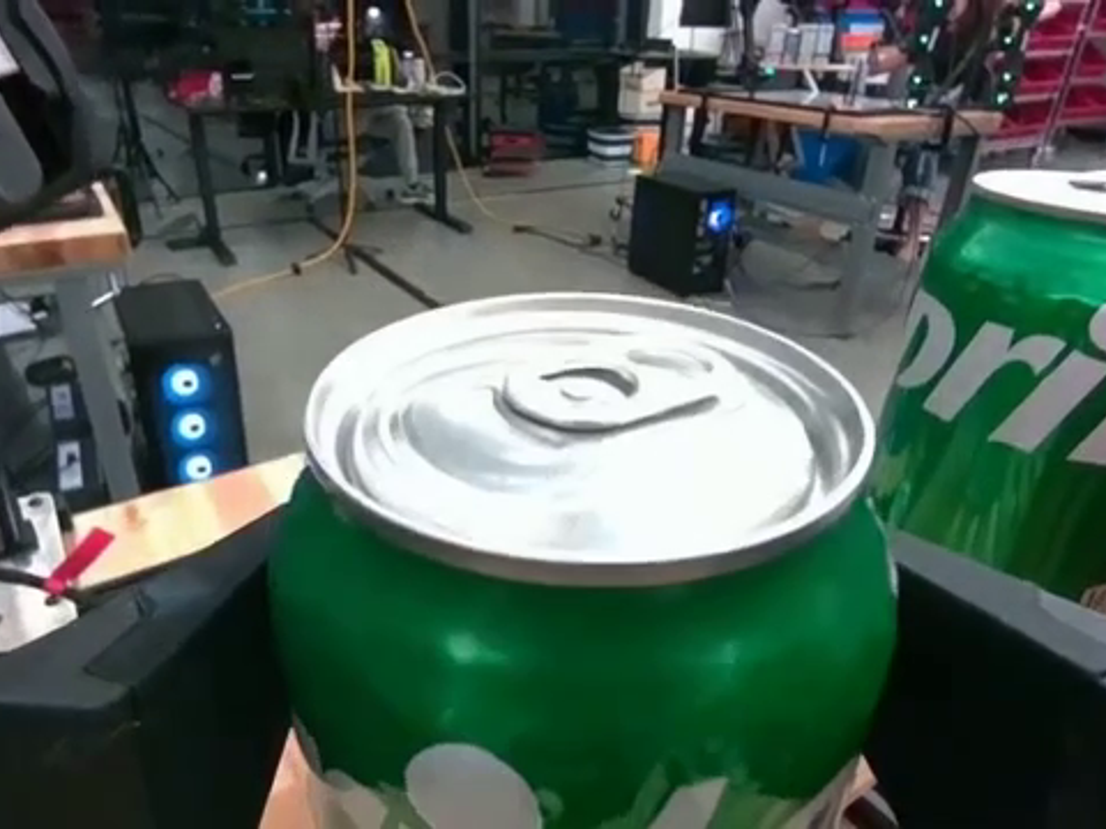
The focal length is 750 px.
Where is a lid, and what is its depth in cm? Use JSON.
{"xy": [584, 438], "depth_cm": 7.4}
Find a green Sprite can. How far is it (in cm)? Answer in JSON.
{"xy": [584, 567], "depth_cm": 6.0}
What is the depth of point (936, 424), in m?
0.175
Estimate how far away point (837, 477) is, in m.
0.072
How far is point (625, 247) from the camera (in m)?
3.852
